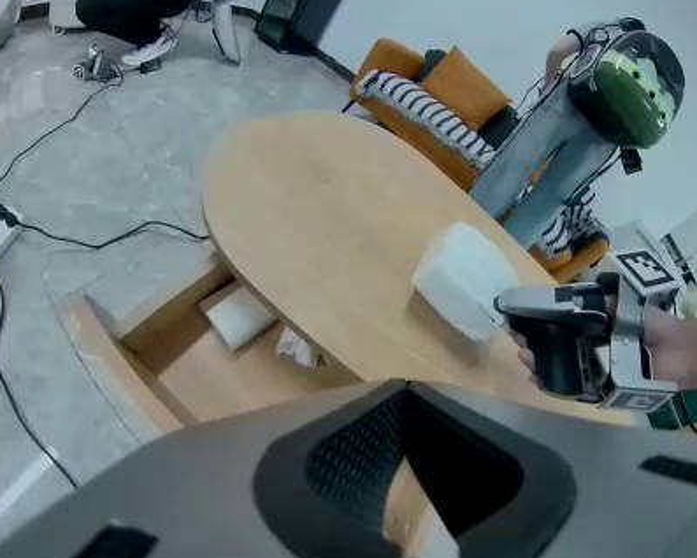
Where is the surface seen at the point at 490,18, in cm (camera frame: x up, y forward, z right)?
(169.8, 108.7, 84.2)

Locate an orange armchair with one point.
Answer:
(385, 58)

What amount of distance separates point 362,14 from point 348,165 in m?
2.186

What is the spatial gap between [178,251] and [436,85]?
5.470 ft

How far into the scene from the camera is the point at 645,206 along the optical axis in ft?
3.606

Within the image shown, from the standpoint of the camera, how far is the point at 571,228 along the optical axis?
1186mm

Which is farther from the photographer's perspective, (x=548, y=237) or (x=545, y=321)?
(x=548, y=237)

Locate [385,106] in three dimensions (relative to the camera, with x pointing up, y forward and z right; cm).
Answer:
(92.2, 124.0, 16.8)

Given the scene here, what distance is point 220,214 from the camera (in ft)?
0.803

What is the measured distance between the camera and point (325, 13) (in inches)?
61.24

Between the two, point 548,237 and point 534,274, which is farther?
point 548,237

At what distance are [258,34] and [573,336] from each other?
8.644 feet

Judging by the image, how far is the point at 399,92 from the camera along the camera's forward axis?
118.5 cm

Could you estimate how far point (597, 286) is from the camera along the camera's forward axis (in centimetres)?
19.2

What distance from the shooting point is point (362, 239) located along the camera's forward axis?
312mm

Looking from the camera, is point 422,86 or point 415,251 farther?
point 422,86

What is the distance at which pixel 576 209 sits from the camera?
1291 mm

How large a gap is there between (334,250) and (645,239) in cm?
204.5
